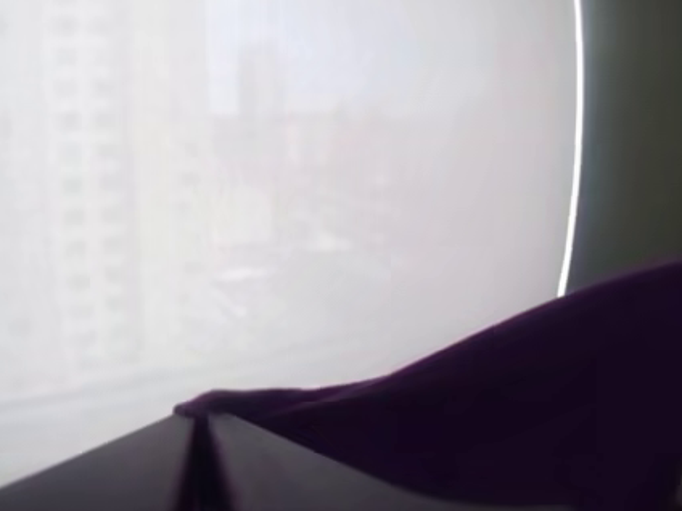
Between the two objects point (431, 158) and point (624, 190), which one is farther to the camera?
point (624, 190)

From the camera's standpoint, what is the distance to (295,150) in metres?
0.839

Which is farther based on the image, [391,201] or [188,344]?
[391,201]

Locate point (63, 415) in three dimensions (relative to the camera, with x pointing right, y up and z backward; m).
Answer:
(-0.396, -0.236, -0.711)

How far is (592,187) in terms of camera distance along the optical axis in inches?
51.44

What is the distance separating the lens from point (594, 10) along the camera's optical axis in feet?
3.994

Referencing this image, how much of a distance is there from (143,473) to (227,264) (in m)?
0.775

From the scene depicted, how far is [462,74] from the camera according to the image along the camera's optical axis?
1.016 metres

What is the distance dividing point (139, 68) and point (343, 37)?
338mm

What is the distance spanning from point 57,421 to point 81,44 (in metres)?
0.539

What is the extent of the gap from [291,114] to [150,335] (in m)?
0.393

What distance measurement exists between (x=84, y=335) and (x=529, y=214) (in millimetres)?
975

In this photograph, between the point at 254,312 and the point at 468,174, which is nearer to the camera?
the point at 254,312

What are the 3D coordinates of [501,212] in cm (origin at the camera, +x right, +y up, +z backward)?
(35.0, 9.2, -116.7)

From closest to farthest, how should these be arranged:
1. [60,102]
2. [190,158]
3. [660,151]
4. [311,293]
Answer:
[60,102] < [190,158] < [311,293] < [660,151]

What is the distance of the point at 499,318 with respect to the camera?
49.25 inches

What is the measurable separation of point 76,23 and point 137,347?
469 millimetres

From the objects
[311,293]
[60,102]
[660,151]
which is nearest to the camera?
[60,102]

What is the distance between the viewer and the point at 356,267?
98.0cm

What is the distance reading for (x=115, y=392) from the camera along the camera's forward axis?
757mm

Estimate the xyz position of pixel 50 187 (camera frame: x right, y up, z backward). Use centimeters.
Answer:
(-36.3, 9.1, -63.1)

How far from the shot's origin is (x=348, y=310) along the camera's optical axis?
99.3 centimetres

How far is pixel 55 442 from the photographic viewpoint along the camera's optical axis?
710mm
